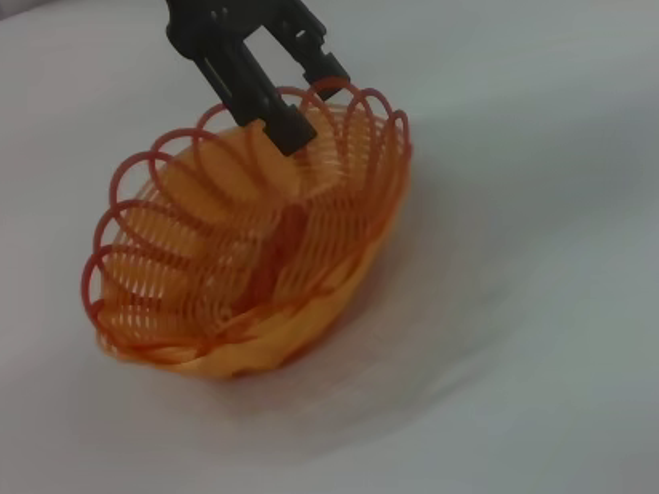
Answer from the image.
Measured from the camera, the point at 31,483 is 0.37 meters away.
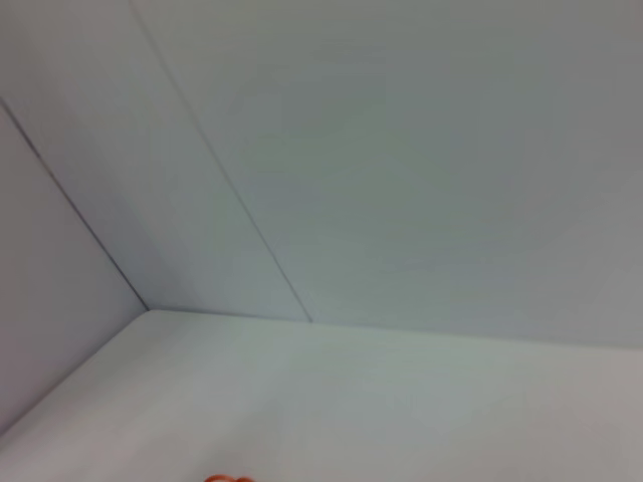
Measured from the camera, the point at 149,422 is 0.66 meters away.
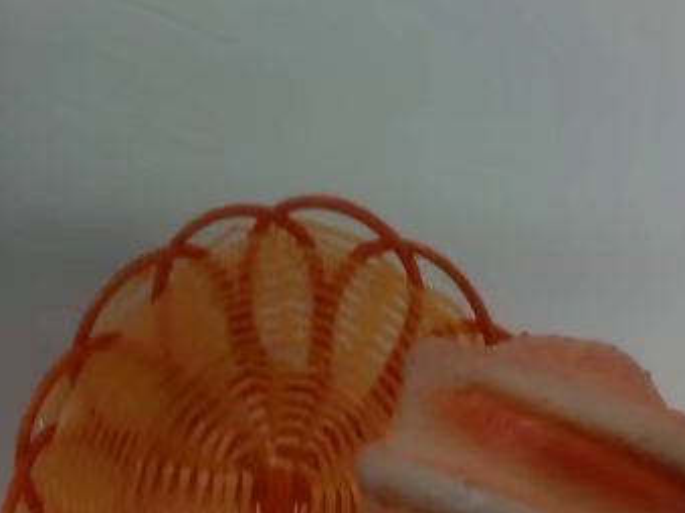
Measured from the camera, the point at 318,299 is 0.33 meters away.
